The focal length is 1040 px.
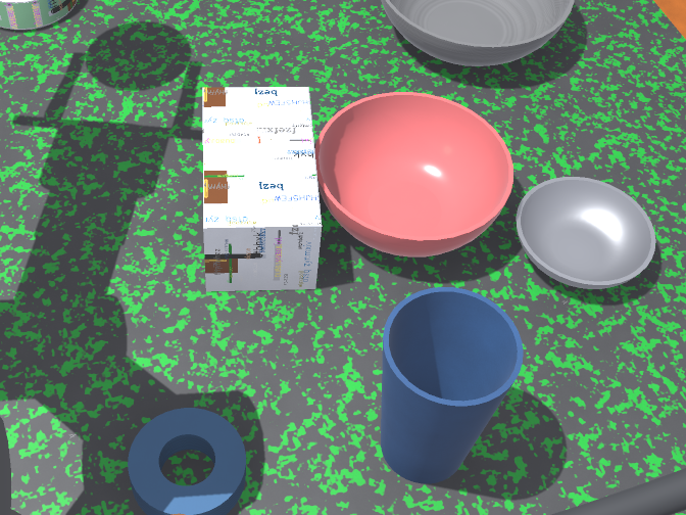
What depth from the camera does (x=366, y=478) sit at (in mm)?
607

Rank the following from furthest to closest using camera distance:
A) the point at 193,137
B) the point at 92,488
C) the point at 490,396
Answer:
the point at 193,137
the point at 92,488
the point at 490,396

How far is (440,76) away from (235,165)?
0.23m

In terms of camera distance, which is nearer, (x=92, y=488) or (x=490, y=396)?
(x=490, y=396)

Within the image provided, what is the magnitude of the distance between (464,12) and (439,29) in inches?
1.24

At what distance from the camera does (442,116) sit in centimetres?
73.7

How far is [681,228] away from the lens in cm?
74.4

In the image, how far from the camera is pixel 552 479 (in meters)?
0.62

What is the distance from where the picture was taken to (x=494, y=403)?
20.68 inches

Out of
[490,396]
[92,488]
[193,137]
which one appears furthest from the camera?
[193,137]

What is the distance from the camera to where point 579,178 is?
0.73m

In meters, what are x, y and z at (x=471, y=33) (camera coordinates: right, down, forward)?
(0.104, -0.182, 0.848)

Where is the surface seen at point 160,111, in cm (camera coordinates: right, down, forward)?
(-13.7, -10.9, 77.4)

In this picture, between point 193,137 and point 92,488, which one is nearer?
point 92,488

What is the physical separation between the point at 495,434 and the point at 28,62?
454 millimetres

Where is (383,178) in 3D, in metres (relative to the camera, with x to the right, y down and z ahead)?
(0.029, -0.057, 0.744)

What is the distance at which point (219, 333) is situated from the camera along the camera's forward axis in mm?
659

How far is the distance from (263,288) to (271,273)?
0.057 feet

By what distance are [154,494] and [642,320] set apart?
337 millimetres

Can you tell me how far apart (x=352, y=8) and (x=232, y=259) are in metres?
0.31

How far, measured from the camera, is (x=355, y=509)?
0.59 metres

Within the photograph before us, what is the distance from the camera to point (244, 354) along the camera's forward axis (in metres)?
0.65
